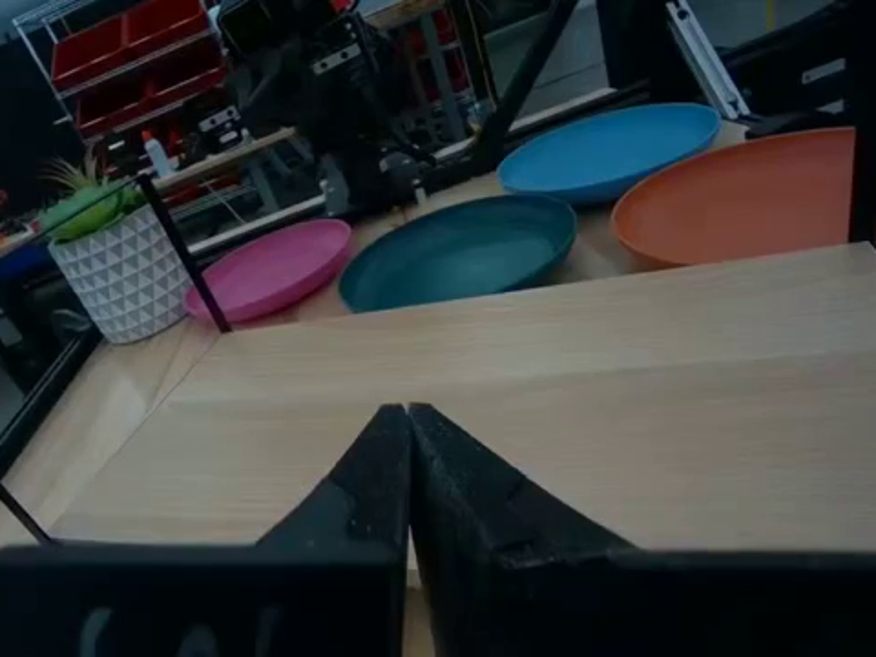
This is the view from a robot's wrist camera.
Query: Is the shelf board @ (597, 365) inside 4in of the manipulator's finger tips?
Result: nope
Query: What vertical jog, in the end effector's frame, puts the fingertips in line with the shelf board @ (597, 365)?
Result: down 2.2in
